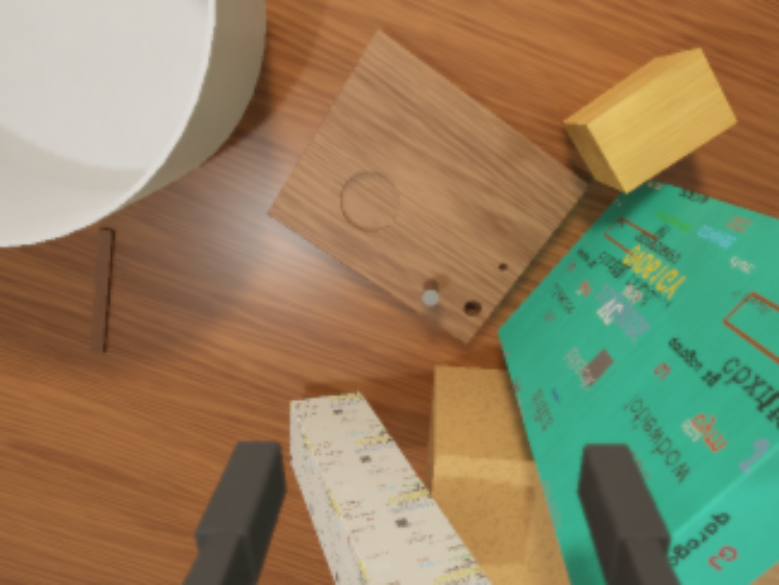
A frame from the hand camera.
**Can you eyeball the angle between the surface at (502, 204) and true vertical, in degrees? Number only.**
90

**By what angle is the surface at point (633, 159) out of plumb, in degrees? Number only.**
90

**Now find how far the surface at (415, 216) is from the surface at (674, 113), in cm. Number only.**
14.3

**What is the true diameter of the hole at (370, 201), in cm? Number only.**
3.5

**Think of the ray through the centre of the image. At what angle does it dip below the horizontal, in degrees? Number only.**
72

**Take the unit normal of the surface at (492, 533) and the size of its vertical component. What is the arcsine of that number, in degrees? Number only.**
90

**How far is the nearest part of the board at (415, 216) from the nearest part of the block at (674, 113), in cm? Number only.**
0.6

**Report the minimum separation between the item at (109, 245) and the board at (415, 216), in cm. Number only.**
9.9

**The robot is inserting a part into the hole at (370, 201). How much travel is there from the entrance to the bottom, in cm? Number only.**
0.4

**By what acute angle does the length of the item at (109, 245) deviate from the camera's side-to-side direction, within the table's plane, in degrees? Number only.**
77

